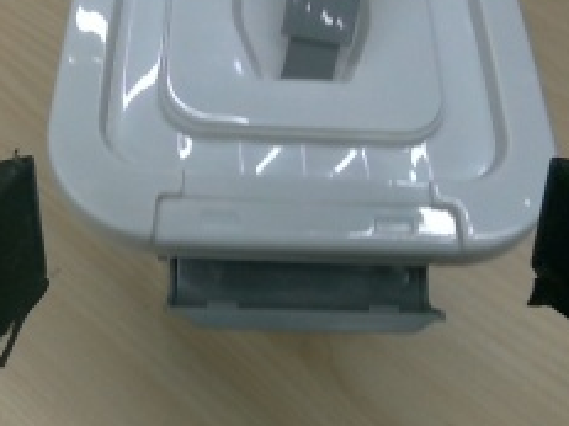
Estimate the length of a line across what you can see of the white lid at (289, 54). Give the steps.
Physical size ≈ 16.6 cm
Edge pixels: (65, 54), (528, 54)
Size in pixels = 528 − 65 = 463 px
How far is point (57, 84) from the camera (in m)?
0.178
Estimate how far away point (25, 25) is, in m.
0.361
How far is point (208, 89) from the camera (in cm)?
18.3
